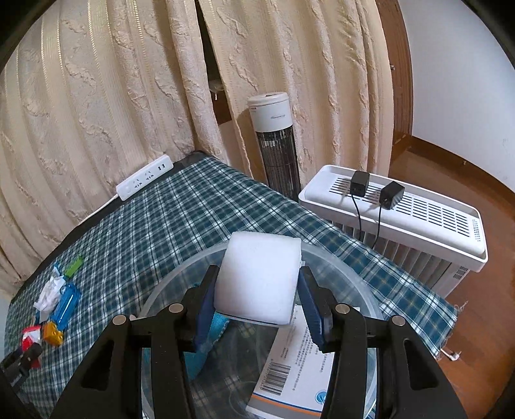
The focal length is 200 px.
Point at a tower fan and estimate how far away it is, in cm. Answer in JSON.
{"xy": [277, 145], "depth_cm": 56.9}
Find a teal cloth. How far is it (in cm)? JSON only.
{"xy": [219, 326], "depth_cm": 16.4}
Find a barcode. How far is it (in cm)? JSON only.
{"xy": [276, 378], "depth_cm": 11.0}
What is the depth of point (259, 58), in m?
0.464
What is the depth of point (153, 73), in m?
0.375
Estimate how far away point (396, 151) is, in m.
1.577
